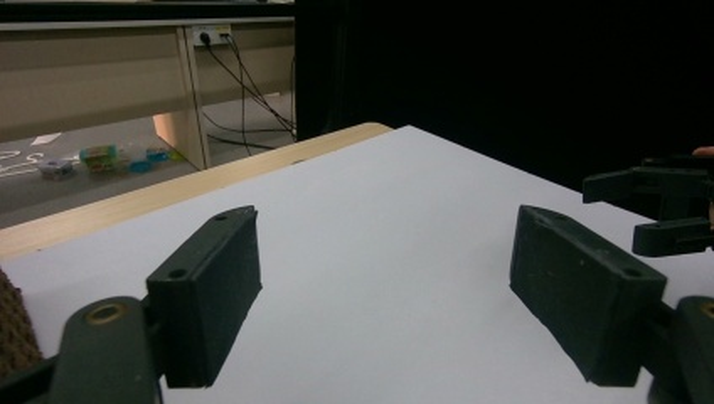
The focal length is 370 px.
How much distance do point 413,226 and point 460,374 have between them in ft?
0.646

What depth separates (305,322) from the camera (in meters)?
0.318

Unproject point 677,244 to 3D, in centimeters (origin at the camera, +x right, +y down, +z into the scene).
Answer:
(20.9, 2.8, 23.4)

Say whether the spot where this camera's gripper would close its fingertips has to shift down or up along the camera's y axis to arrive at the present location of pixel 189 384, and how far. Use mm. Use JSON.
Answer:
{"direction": "down", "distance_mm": 29}

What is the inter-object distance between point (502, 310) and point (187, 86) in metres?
1.655

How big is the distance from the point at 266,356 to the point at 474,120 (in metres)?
0.961

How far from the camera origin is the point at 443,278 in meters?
0.378

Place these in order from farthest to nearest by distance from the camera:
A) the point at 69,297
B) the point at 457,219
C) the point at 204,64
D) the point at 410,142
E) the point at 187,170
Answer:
1. the point at 187,170
2. the point at 204,64
3. the point at 410,142
4. the point at 457,219
5. the point at 69,297

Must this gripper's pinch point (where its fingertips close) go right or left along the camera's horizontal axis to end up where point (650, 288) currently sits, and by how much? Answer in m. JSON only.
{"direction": "right", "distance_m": 0.042}

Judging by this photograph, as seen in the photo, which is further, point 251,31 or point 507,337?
point 251,31

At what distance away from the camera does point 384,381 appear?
27.8 centimetres

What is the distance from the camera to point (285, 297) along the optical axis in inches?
13.42

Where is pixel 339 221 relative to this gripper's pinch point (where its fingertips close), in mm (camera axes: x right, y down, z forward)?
(-30, 18, 338)

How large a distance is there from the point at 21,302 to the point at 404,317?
320mm

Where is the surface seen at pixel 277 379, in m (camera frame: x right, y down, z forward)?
(-0.059, 0.133, 0.272)

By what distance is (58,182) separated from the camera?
1681 millimetres

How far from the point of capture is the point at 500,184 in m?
0.562

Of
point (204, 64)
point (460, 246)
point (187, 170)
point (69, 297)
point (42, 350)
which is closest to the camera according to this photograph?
point (42, 350)

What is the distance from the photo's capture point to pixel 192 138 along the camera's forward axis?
5.893 ft

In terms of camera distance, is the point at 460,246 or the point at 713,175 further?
the point at 460,246

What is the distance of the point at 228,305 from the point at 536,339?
32.4 cm

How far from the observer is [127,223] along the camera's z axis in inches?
16.24

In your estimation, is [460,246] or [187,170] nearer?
[460,246]

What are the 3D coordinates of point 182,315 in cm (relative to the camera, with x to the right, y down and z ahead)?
(-3.2, 2.1, 6.7)

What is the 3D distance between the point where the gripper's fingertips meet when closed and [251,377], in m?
0.220

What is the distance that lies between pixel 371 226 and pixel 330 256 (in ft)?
0.246

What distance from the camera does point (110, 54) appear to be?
136.2 centimetres
